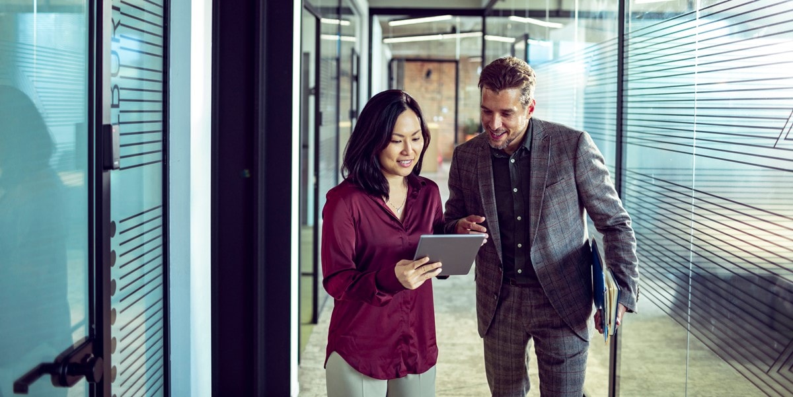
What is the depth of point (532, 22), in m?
4.895
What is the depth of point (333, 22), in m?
5.492
